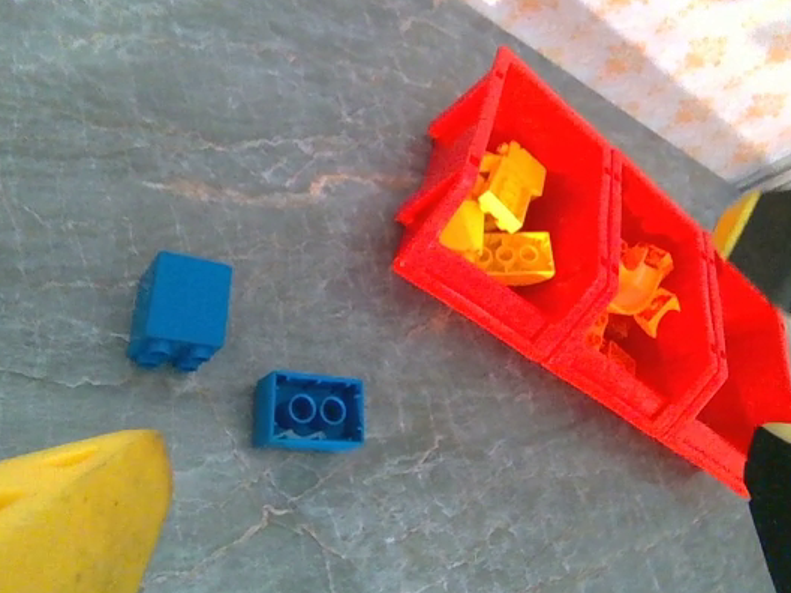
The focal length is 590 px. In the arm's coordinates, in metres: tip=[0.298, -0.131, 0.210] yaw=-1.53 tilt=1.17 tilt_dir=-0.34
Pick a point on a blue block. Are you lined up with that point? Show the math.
Blue block: pixel (179, 321)
Going straight down, the gripper lands at: (115, 552)
Offset right in the picture ≈ -0.008 m, ignoring height (the point only appears right of the landing spot because of the viewpoint)
Offset up in the picture ≈ 0.082 m
Picture right, in the arm's axes = (cos(yaw), sin(yaw)) = (cos(-1.53), sin(-1.53)) = (0.041, -0.999)
Picture up, in the arm's axes = (-sin(yaw), cos(yaw)) = (0.999, 0.041)
Move = offset right × picture right + offset up × picture up = -0.008 × (0.041, -0.999) + 0.082 × (0.999, 0.041) = (0.082, 0.011) m
Goal = tip + move = (0.298, -0.131) + (0.082, 0.011) = (0.380, -0.120) m
Length of the move = √(0.082² + 0.011²) = 0.083 m
Lined up (within 0.02 m)? 0.083 ≥ 0.02, so no
